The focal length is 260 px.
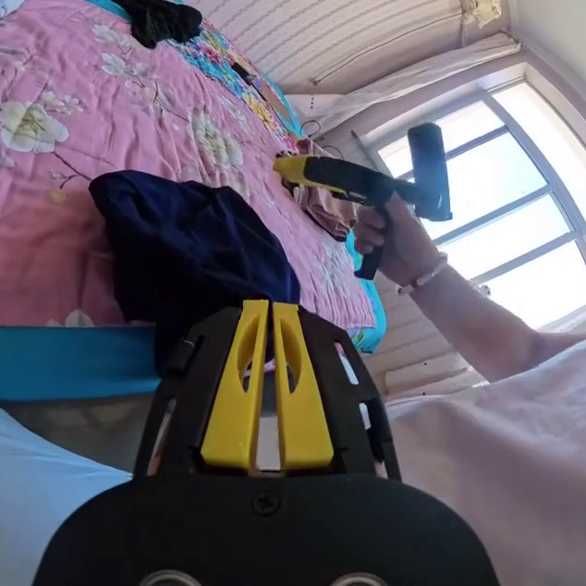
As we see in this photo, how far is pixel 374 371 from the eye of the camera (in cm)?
182.2

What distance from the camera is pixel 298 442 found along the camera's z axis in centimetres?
6.3

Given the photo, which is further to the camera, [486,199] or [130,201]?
[486,199]

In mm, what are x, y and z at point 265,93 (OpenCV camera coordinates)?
(-144, -1198, 1298)

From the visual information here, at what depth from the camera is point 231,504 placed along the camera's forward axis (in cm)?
4.3

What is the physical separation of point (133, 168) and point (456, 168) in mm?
2424

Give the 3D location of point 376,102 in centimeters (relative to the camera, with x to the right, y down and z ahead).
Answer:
(74.9, -164.8, 185.4)

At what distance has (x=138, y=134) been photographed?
13.21 inches

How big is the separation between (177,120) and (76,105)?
0.26m

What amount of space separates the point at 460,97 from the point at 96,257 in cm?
296.2

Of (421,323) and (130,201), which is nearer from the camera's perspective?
(130,201)

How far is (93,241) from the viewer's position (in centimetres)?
22.1

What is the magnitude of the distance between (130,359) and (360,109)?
2.58 metres

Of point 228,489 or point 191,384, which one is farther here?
point 191,384

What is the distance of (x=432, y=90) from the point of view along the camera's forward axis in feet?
5.68

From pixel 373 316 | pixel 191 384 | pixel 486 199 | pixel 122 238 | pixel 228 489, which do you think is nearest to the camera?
pixel 228 489

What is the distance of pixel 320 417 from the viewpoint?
70mm

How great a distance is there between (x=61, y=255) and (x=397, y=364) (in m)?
1.93

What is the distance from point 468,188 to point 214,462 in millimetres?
2464

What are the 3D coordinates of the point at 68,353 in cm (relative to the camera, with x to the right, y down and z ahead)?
(-21.5, 5.8, 18.9)

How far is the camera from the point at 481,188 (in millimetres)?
1740

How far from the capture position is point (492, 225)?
167.9cm

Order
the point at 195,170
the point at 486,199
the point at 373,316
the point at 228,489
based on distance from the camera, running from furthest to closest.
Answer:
the point at 486,199
the point at 373,316
the point at 195,170
the point at 228,489
